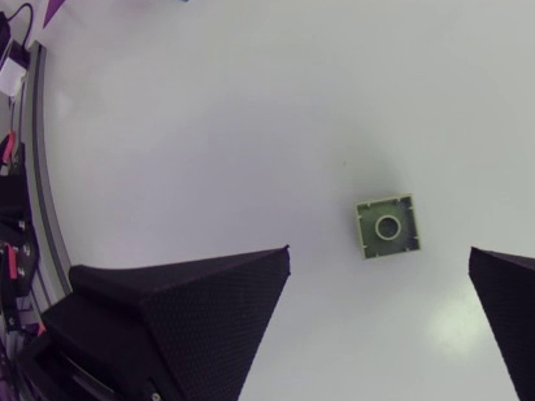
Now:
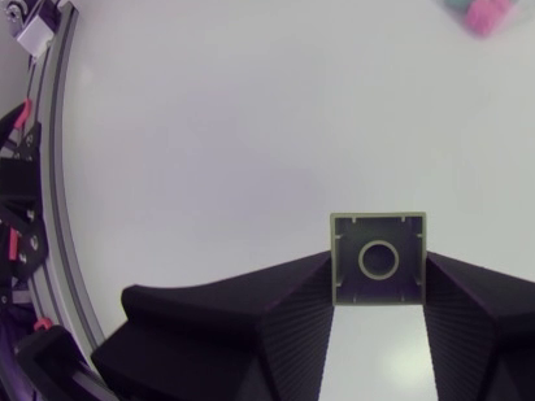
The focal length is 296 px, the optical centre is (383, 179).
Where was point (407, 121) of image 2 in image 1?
[351, 27]
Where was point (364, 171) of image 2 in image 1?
[314, 80]
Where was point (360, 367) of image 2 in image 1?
[349, 298]
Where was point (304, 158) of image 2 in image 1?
[254, 85]
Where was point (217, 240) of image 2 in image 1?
[182, 187]
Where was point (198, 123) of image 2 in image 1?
[157, 89]
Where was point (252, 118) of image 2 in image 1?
[204, 67]
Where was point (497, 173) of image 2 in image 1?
[461, 55]
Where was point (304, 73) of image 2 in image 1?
[247, 16]
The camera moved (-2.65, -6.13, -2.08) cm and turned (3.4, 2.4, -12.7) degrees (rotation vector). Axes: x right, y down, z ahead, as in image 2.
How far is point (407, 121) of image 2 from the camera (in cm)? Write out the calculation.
Match in image 1: (351, 27)
Lens distortion: too large to triangulate
Estimated depth ≈ 23.1 cm
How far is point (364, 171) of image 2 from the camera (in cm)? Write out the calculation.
Match in image 1: (314, 80)
Lens distortion: too large to triangulate
Estimated depth ≈ 21.7 cm
